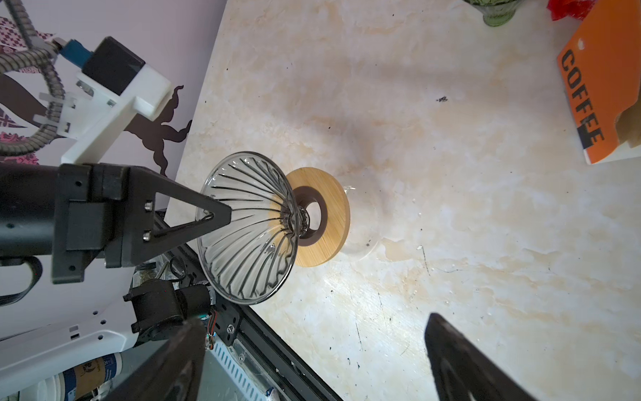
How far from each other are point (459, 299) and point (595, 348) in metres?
0.109

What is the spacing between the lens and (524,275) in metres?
0.263

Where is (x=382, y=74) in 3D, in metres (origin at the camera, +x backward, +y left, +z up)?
(-0.350, -0.090, 0.173)

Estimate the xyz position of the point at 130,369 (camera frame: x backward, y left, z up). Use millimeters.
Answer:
(-648, 510, -422)

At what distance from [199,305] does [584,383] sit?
0.522 metres

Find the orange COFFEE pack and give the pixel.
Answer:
[605, 87]

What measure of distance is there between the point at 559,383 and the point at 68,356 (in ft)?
1.824

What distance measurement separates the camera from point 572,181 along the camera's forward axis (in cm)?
24.8

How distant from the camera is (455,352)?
78mm

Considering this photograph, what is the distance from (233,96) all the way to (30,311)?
0.646 metres

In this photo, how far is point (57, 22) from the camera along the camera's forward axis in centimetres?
40.5

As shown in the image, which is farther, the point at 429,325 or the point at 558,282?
the point at 558,282

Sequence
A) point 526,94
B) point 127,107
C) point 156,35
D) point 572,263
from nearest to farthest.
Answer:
point 127,107
point 572,263
point 526,94
point 156,35

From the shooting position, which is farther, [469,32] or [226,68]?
[226,68]

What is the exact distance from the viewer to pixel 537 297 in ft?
0.846

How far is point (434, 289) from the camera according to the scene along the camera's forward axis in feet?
1.000

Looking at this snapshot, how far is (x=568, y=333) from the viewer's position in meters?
0.246

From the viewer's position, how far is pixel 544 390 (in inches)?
9.96
